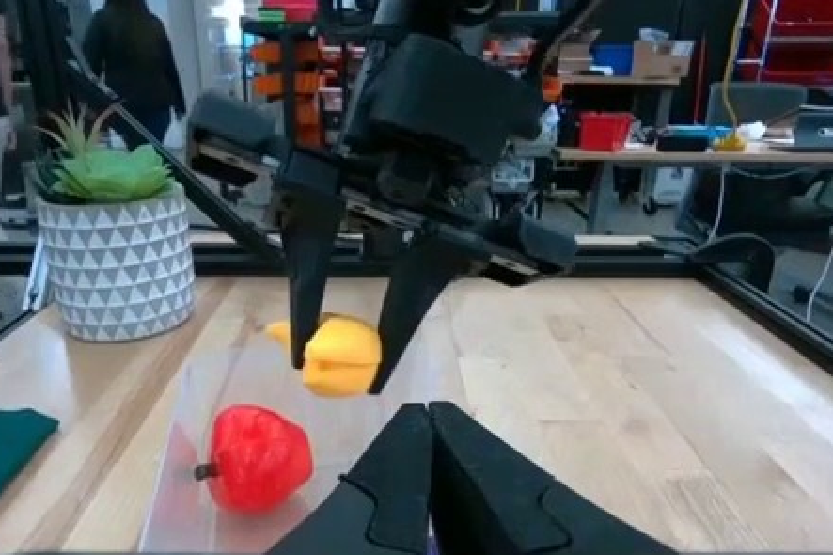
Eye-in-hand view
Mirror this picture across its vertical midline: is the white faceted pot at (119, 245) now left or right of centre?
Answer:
right
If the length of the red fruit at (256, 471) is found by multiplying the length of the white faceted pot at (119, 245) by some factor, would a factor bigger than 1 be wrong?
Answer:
yes
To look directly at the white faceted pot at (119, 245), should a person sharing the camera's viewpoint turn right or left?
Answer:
left
